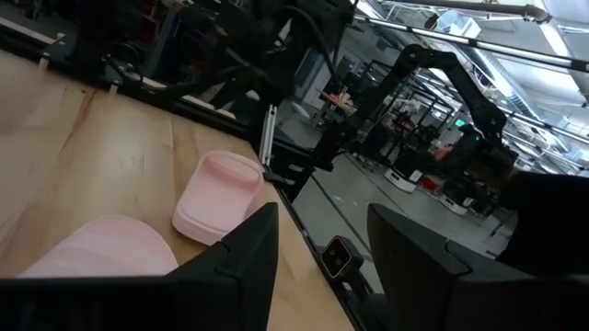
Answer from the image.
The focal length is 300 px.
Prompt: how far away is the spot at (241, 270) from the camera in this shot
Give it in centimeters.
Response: Somewhere near 6.2 cm.

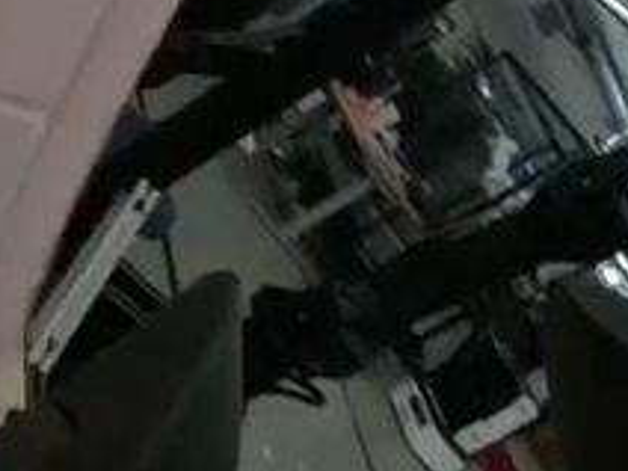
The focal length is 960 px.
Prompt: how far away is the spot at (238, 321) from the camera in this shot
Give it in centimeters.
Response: Somewhere near 10.3 cm.

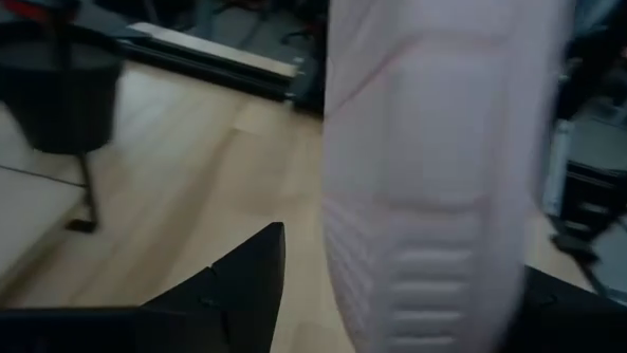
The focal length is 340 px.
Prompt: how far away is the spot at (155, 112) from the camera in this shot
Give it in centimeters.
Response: Somewhere near 47.2 cm.

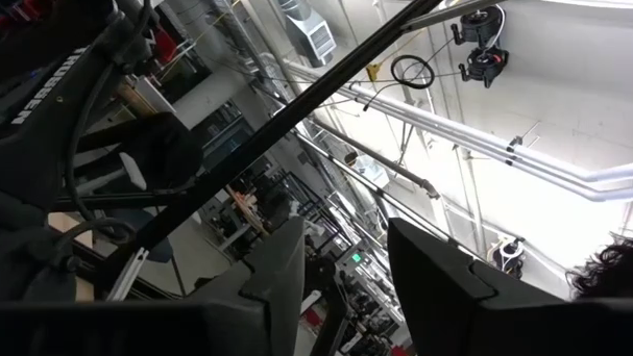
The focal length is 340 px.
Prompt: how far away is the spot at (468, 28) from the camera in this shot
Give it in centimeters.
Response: Somewhere near 215.6 cm.

